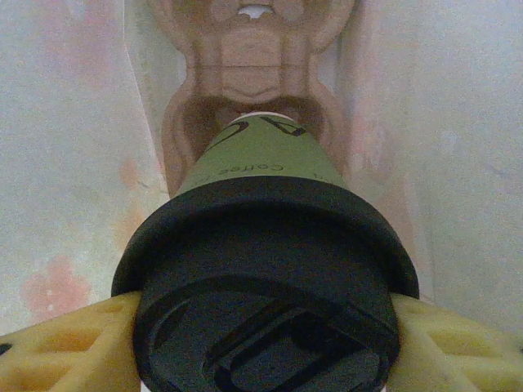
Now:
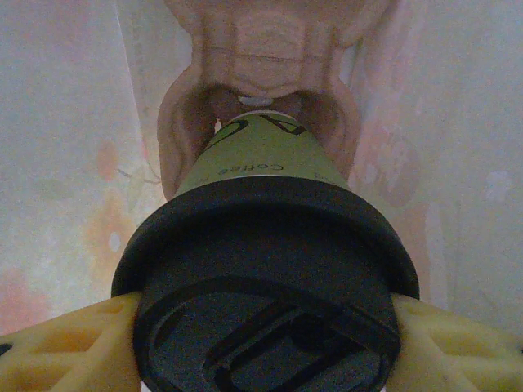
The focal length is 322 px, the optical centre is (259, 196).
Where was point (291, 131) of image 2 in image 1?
moved
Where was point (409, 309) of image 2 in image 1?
on the gripper
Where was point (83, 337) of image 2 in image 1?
on the gripper
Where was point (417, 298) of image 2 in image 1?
on the gripper
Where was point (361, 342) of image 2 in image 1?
on the gripper
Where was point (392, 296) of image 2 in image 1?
on the gripper
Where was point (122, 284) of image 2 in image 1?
on the gripper
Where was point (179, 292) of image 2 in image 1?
on the gripper
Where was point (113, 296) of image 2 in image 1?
on the gripper
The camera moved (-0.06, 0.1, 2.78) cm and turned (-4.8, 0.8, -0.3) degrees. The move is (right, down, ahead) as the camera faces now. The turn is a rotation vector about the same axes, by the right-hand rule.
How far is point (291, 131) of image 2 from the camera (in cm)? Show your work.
Match in image 1: it moved, so can't triangulate
Estimated depth ~ 13.3 cm
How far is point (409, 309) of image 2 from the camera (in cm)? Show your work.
Match in image 1: it moves with the camera, so can't triangulate
Estimated depth ~ 8.1 cm
